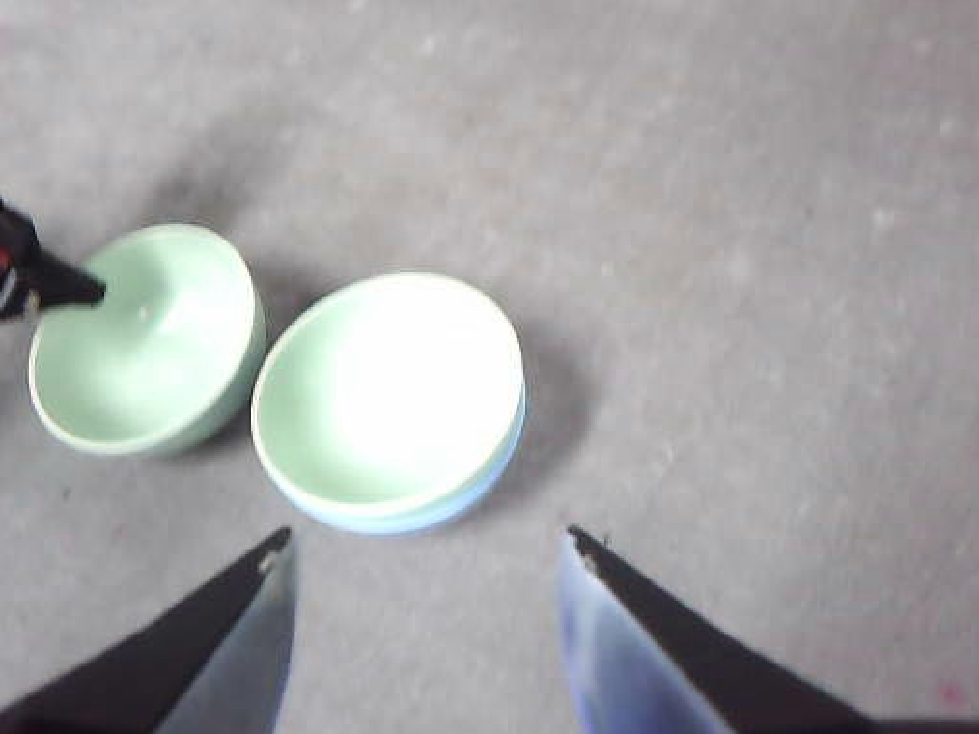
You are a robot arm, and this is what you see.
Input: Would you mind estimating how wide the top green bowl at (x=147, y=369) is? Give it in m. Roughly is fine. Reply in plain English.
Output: 0.12 m or so.
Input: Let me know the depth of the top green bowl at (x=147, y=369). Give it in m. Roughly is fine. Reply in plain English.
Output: Roughly 0.51 m.
